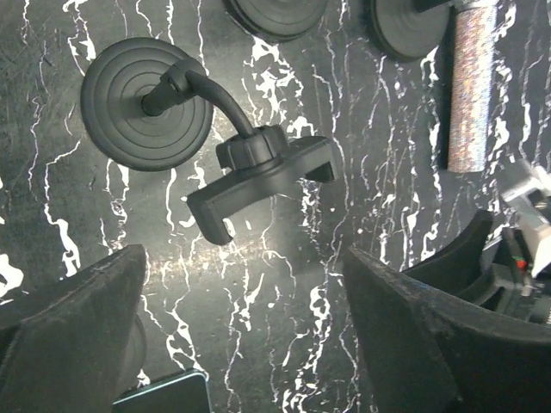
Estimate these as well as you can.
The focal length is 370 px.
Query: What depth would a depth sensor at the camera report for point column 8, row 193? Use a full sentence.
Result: Point column 8, row 193 has a depth from the camera of 0.284 metres.
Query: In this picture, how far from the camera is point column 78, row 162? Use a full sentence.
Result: The photo places point column 78, row 162 at a depth of 0.304 metres.
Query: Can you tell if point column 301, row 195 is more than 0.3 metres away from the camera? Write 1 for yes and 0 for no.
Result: 1
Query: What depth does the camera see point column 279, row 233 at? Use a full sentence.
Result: From where the picture was taken, point column 279, row 233 is about 0.401 metres away.
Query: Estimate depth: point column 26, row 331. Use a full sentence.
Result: As far as I can tell, point column 26, row 331 is 0.067 metres from the camera.
